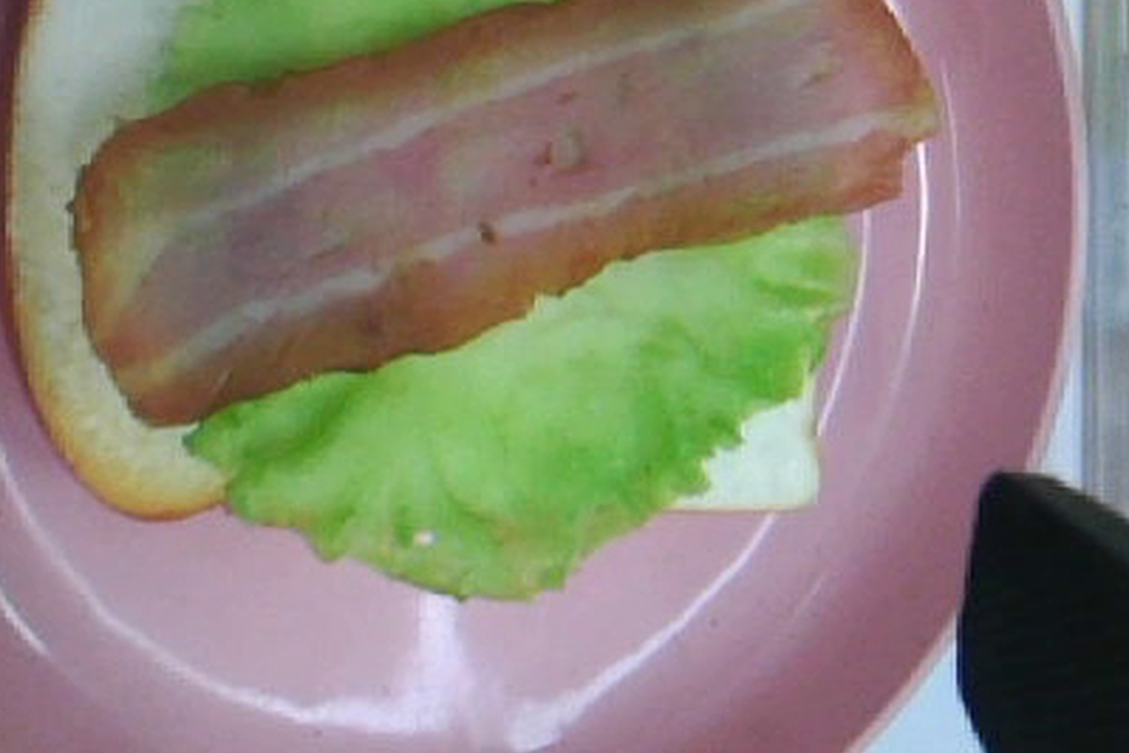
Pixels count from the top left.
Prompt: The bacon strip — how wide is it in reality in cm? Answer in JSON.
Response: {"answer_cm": 4.1}

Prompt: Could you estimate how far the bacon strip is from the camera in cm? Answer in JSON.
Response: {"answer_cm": 19.0}

